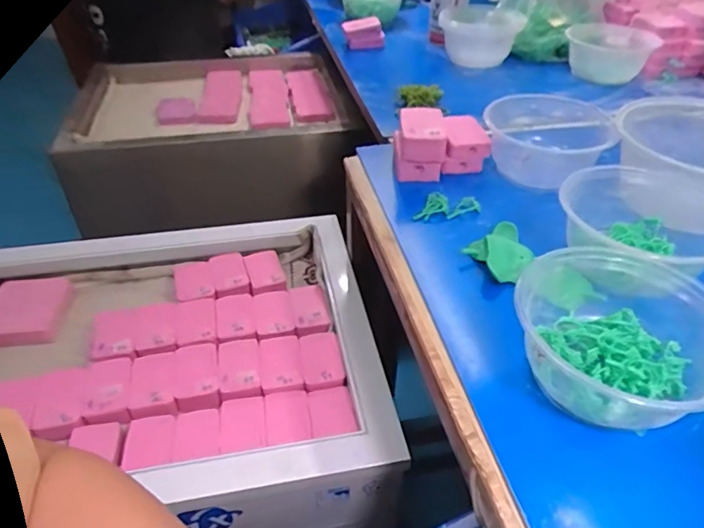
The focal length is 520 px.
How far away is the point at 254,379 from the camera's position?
1.856 ft

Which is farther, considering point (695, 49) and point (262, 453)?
point (695, 49)

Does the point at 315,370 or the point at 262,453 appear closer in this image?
the point at 262,453

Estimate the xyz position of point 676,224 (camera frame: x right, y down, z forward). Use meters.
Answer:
(0.300, -0.037, 0.485)

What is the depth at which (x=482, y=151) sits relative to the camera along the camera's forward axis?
1.862ft

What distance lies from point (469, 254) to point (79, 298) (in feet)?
1.698

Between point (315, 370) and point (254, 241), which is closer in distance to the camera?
point (315, 370)

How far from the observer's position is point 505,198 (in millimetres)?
554

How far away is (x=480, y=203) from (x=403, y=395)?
0.653 metres

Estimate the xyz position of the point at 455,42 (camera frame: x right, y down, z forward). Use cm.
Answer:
(17.2, -36.6, 86.5)

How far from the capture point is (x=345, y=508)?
1.717 ft

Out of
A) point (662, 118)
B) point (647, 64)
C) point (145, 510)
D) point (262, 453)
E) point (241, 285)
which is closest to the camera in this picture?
point (145, 510)

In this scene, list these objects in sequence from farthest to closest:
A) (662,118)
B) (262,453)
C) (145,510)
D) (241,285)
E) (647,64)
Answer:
(647,64), (241,285), (662,118), (262,453), (145,510)

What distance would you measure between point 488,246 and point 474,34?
55.2 cm

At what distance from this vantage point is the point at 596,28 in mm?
862

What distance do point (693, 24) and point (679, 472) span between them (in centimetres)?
76.8

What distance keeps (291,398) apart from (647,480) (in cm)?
34.7

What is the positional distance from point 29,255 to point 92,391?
0.256 meters

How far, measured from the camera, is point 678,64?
806 mm

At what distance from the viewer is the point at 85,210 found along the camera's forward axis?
96.4cm

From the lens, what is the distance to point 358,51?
91.2 centimetres

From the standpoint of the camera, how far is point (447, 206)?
1.717 feet

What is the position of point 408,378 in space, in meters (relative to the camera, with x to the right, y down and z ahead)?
(0.121, 0.244, 1.115)
